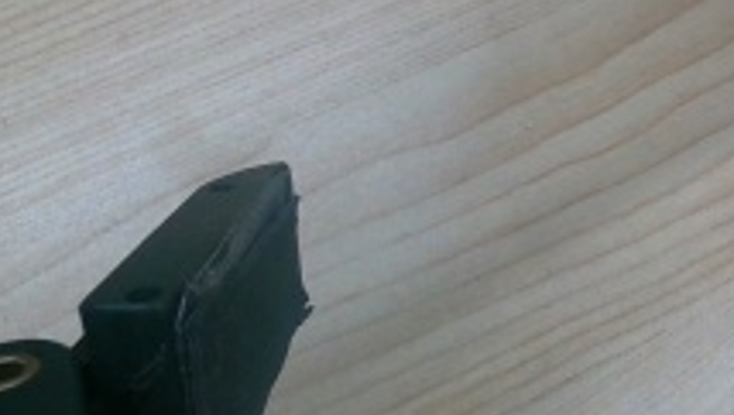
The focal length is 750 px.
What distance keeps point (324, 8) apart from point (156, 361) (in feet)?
0.450

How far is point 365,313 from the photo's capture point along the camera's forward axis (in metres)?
0.171

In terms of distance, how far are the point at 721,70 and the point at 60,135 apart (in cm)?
16.7

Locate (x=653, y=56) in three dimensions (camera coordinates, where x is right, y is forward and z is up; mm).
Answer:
(76, 190, 41)

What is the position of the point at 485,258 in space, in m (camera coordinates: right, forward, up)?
(0.028, 0.174, -0.012)

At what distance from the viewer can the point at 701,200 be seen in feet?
0.580

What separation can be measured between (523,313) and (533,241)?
0.058 feet

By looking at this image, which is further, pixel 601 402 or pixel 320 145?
pixel 320 145

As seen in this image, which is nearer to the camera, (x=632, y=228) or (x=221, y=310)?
(x=221, y=310)

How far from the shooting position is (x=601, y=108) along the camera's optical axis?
0.186 m

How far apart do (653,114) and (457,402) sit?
0.292 feet

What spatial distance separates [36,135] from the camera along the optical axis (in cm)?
18.7

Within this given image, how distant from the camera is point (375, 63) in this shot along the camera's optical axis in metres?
0.191

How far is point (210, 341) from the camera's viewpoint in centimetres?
8.0

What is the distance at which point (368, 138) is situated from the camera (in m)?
0.184

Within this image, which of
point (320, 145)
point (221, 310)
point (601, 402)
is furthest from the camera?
point (320, 145)

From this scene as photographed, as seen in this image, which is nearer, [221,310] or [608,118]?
[221,310]

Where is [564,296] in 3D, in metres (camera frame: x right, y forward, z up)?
(0.047, 0.170, -0.021)

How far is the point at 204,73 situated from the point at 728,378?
146 mm

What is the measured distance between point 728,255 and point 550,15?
3.07 inches

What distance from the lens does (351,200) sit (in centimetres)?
17.9

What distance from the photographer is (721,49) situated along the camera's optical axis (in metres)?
0.190

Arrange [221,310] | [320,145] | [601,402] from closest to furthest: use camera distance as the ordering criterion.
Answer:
[221,310] < [601,402] < [320,145]
